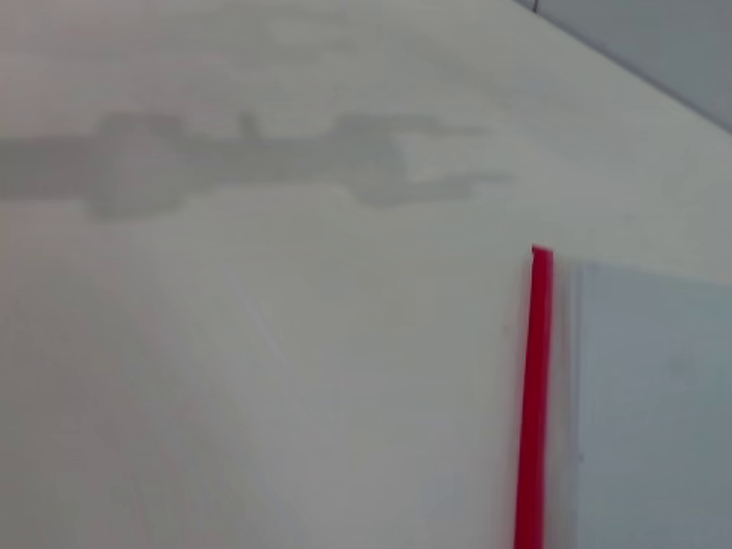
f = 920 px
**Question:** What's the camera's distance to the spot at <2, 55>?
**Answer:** 55.2 cm

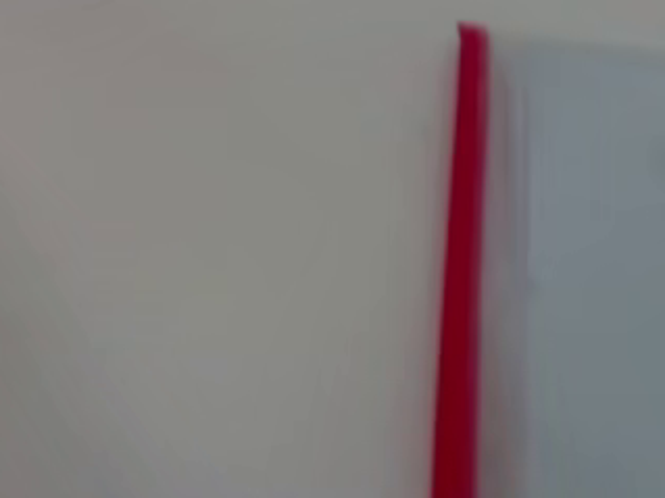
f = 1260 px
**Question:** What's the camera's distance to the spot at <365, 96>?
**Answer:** 37.9 cm

